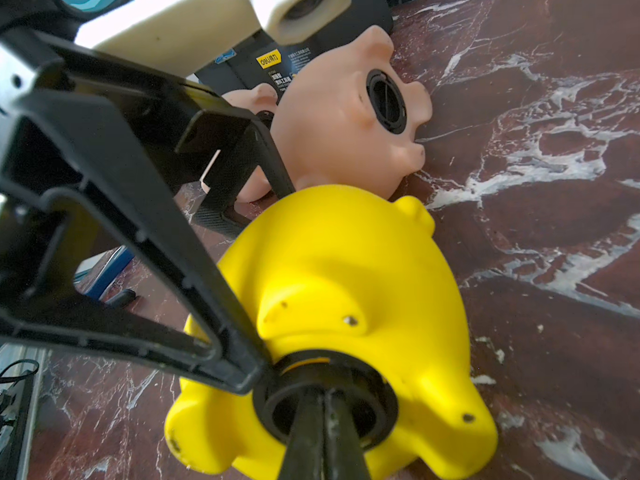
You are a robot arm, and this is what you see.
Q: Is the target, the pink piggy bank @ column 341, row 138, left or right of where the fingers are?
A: right
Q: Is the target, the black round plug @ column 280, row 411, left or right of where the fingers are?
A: left
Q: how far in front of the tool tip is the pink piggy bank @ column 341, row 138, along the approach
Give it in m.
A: 0.127m
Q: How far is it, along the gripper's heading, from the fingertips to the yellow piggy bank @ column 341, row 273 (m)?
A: 0.012m
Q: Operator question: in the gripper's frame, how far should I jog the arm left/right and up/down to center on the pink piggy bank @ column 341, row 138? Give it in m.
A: right 0.011m, then up 0.044m
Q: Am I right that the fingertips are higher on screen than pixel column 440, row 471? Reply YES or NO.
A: YES
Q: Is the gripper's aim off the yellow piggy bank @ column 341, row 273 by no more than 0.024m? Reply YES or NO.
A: NO
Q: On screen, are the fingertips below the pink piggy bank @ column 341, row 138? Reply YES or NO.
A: YES
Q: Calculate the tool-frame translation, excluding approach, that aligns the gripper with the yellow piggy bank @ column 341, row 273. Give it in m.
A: right 0.005m, then up 0.034m
